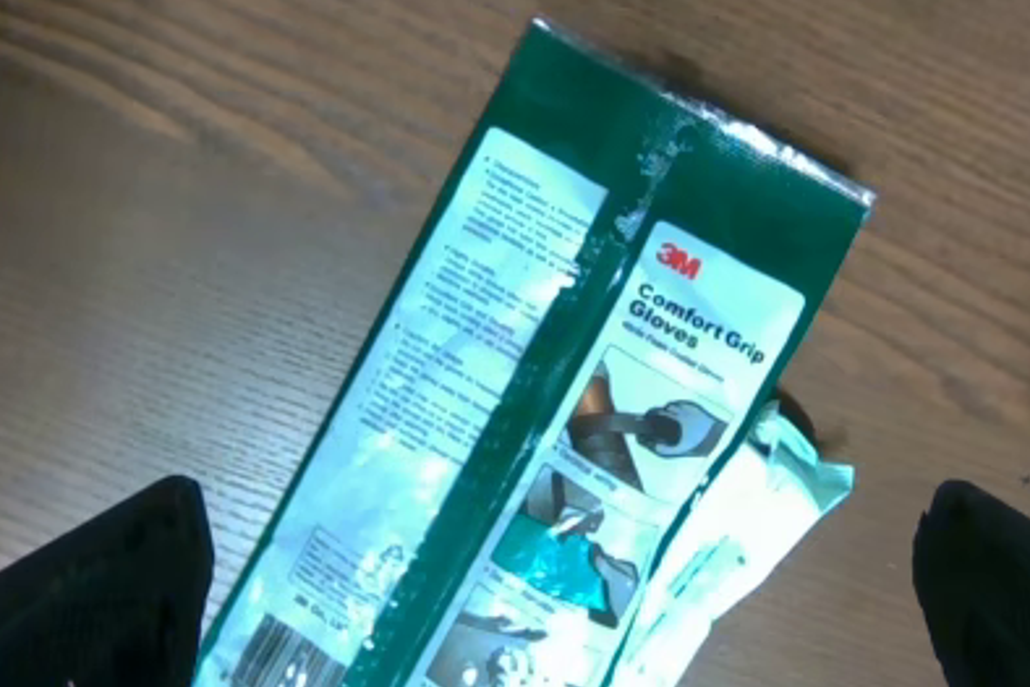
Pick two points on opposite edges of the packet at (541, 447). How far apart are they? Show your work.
Real span ~ 12.9 cm
Edges: (361, 352), (680, 521)
Apparent span = sqrt((680 - 361)**2 + (521 - 352)**2) = 361 px
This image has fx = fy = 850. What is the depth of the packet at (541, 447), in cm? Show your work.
Distance from the camera = focal length * real span / apparent span = 850 * 12.9 / 361 = 30.4 cm
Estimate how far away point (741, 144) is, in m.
0.302
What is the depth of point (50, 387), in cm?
31.1
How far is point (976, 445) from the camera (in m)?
0.337
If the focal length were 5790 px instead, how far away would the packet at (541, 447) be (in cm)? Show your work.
Distance from the camera = focal length * real span / apparent span = 5790 * 12.9 / 361 = 206.9 cm
